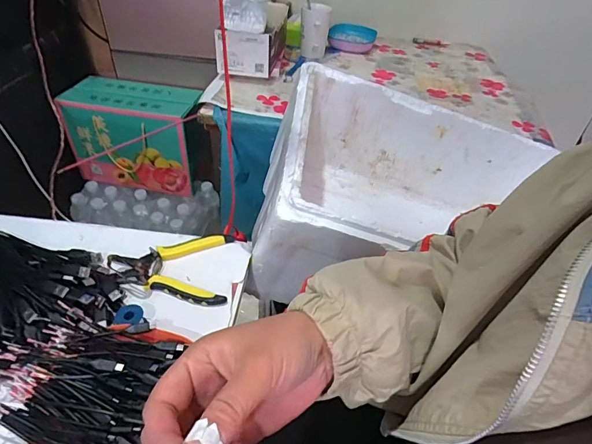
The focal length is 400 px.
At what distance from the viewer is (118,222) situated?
1025 millimetres

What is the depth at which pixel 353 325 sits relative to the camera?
272mm

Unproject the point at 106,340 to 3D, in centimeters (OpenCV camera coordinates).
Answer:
(-19.0, 11.9, 39.7)

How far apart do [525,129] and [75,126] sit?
104.1 cm

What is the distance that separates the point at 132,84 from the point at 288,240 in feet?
2.51

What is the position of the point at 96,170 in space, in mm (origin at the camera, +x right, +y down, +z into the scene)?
(-538, -140, 1069)

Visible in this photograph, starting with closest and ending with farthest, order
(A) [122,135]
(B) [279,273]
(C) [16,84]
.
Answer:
(B) [279,273]
(C) [16,84]
(A) [122,135]

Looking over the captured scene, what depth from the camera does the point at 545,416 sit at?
187 millimetres

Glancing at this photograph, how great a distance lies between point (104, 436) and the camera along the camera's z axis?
327mm

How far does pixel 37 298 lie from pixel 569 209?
49.3 centimetres

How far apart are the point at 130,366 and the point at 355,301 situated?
8.91 inches

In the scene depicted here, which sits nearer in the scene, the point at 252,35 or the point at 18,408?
the point at 18,408

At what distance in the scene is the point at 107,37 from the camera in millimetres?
971

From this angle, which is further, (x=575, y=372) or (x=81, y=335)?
(x=81, y=335)

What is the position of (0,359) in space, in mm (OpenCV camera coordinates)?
(-272, 126, 364)

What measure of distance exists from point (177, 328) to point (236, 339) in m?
0.23

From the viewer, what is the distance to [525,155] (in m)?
0.74

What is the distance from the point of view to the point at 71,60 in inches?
38.83

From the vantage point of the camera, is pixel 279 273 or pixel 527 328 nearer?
pixel 527 328

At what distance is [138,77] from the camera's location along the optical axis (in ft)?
3.40

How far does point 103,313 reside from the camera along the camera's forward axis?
44.4 centimetres

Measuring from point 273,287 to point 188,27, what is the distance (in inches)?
26.68

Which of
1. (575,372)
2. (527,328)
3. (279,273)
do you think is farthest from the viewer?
(279,273)
